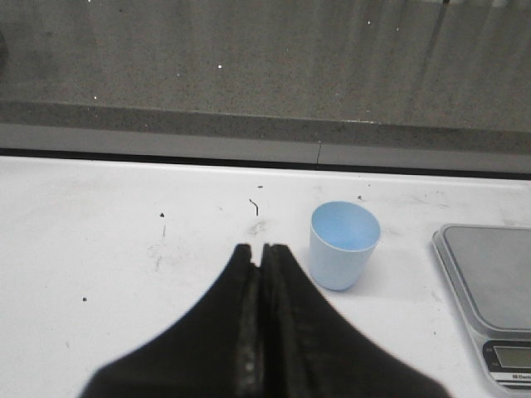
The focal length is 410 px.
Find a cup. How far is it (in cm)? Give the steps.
Pixel: (345, 230)
Edge pixels: (341, 290), (347, 202)
Apparent size = √((347 − 341)² + (290 − 202)²) = 88 px
True size ≈ 9.9 cm
Depth = focal length × true size / apparent size = 410 × 9.9 / 88 = 46.1 cm
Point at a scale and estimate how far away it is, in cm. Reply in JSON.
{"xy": [485, 260], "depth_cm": 46.9}
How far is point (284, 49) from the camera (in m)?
0.765
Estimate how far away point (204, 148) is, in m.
0.616
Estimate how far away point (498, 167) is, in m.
0.646
